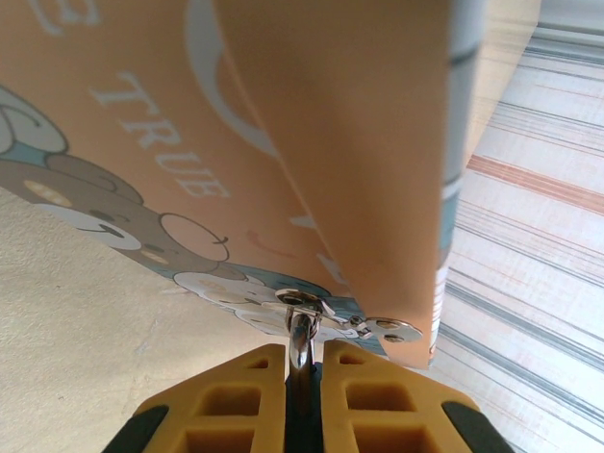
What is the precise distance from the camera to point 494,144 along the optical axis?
67.3cm

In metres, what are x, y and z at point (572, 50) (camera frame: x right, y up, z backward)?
(0.462, 0.300, -0.635)

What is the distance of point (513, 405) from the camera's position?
608mm

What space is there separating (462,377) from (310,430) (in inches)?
26.60

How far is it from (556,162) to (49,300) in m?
0.731

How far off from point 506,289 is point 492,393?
0.174 meters

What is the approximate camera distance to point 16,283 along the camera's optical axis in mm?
120

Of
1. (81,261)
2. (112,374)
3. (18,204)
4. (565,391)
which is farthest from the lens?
(565,391)

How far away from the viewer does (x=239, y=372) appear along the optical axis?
7.5 centimetres

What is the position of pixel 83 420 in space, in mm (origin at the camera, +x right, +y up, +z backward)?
(-100, -89, -169)

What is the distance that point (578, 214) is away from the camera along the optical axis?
605 millimetres

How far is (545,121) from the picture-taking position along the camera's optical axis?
644mm

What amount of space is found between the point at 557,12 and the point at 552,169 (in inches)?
10.98

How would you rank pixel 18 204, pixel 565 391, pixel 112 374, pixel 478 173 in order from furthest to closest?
1. pixel 478 173
2. pixel 565 391
3. pixel 112 374
4. pixel 18 204

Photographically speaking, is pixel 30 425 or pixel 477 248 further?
pixel 477 248

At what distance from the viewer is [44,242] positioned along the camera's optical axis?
12.2 cm

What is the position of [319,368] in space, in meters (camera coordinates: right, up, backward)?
(0.004, -0.030, -0.078)

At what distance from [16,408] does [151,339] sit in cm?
5.7

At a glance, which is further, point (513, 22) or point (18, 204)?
point (513, 22)

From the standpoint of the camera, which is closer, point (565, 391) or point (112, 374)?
point (112, 374)

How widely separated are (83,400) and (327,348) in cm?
13.8

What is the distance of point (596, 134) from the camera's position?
60.9 cm

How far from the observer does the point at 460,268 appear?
2.201ft
